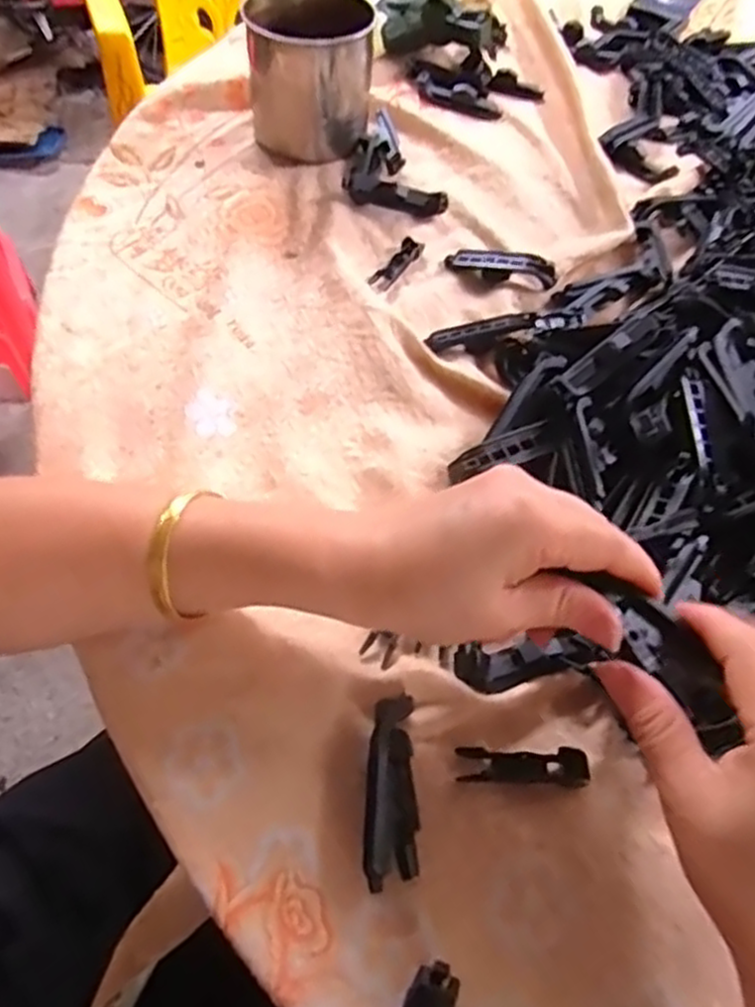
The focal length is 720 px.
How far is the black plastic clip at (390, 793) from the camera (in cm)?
29.9
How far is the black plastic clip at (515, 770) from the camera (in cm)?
30.8
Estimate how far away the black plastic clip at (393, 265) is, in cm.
48.3
